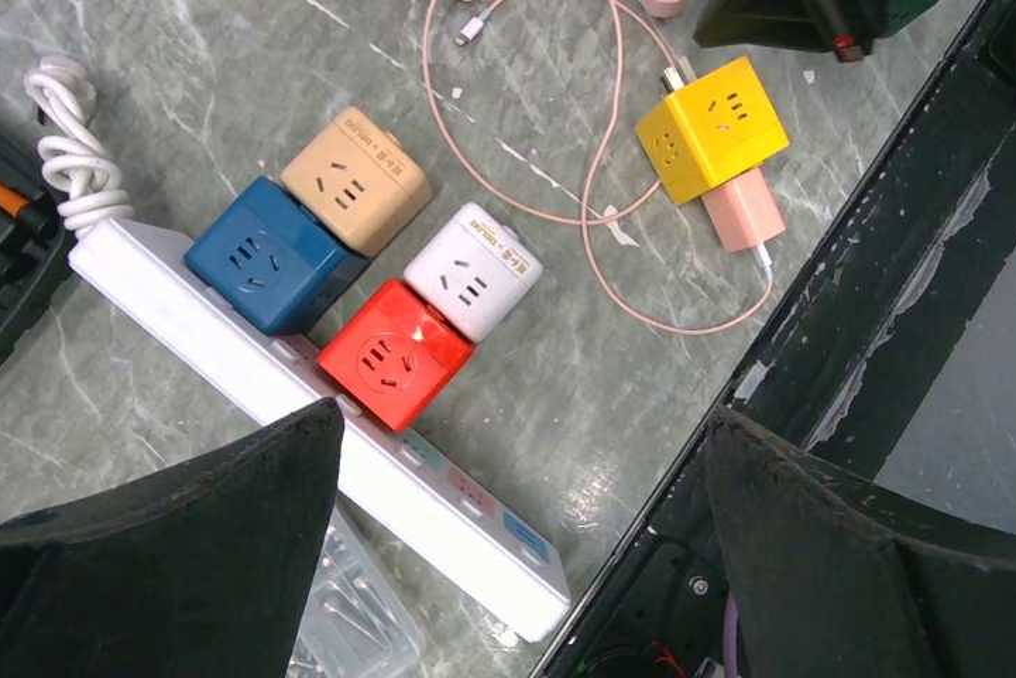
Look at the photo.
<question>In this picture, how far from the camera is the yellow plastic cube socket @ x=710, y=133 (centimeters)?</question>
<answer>approximately 34.6 cm</answer>
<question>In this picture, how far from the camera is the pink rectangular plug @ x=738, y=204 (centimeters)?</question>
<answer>approximately 36.3 cm</answer>
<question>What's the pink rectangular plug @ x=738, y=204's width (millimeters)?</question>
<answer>approximately 38 mm</answer>
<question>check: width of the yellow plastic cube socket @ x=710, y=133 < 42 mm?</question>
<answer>no</answer>
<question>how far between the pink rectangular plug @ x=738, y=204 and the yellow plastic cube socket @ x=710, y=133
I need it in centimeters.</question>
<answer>approximately 4.6 cm</answer>
